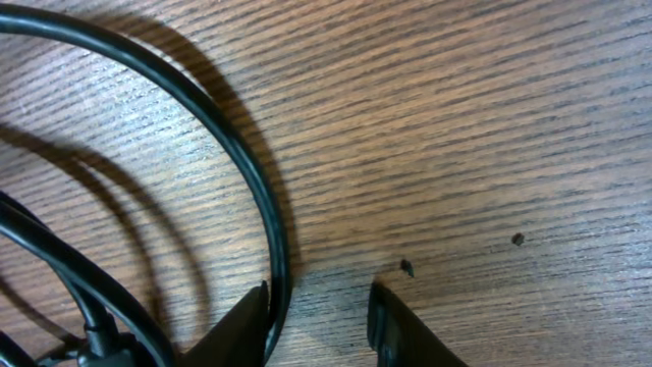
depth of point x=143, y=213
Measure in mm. 98 mm
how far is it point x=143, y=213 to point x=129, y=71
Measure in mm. 40 mm
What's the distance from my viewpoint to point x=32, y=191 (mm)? 101 mm
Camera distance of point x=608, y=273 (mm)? 85 mm
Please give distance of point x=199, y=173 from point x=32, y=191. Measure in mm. 57 mm
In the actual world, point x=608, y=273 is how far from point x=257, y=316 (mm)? 91 mm
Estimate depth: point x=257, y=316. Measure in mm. 79 mm
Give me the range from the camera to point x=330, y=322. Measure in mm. 101 mm
